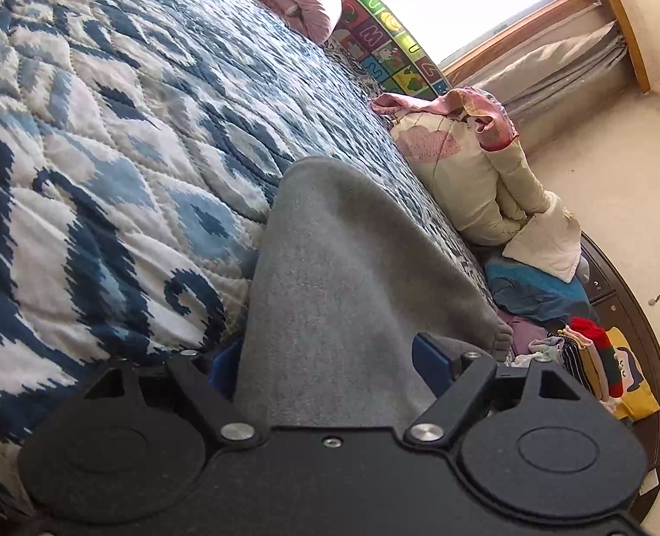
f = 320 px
1. The blue-and-white quilt at [116, 159] — depth (meters)?
0.118 m
2. The spot at pixel [96, 174] — depth (meters)?
0.106 m
3. The spot at pixel [371, 174] — depth (meters)?
0.476 m
4. The spot at pixel [341, 43] — depth (meters)?
1.404 m
5. The spot at pixel [502, 144] — depth (meters)?
0.777 m
